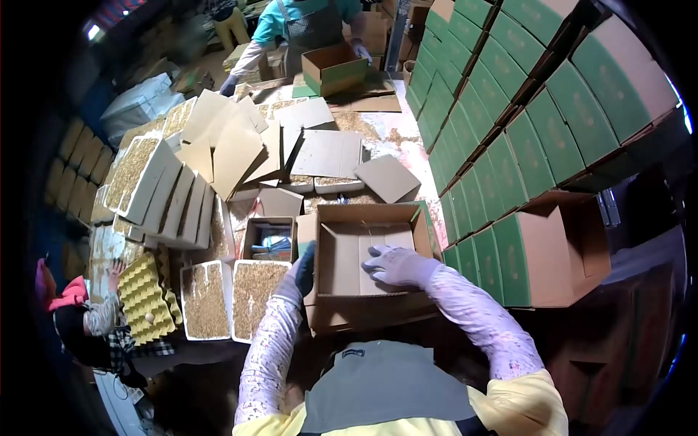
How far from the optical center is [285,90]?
3.332ft

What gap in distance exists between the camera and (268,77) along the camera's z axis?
1.64 metres

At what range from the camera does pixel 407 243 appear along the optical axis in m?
0.57

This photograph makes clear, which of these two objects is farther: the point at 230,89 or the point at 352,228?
the point at 230,89

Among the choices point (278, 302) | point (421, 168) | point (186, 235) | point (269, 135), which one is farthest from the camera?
point (421, 168)

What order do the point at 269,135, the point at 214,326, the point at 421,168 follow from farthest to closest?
1. the point at 421,168
2. the point at 269,135
3. the point at 214,326

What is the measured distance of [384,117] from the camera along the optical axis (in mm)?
1010

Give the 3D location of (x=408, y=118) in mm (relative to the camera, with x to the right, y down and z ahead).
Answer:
(221, -524, 1036)

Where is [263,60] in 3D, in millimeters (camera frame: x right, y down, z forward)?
(-933, -1480, 1496)

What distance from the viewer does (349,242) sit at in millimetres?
563

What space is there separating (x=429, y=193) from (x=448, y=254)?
31.2 cm

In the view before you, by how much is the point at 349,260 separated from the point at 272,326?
0.24 meters

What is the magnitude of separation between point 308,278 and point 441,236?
1.814ft

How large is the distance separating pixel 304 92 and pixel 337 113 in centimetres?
21.9

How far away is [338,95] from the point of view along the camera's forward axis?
0.93 m

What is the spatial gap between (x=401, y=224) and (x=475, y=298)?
0.986ft

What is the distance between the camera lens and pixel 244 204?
79.5 cm

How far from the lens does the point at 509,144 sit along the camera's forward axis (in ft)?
1.44

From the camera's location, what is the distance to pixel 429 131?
35.40 inches

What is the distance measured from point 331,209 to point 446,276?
0.971 feet

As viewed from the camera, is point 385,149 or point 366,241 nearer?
point 366,241

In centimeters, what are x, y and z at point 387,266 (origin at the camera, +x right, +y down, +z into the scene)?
(4.4, 9.1, 44.4)

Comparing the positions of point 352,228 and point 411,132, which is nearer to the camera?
point 352,228
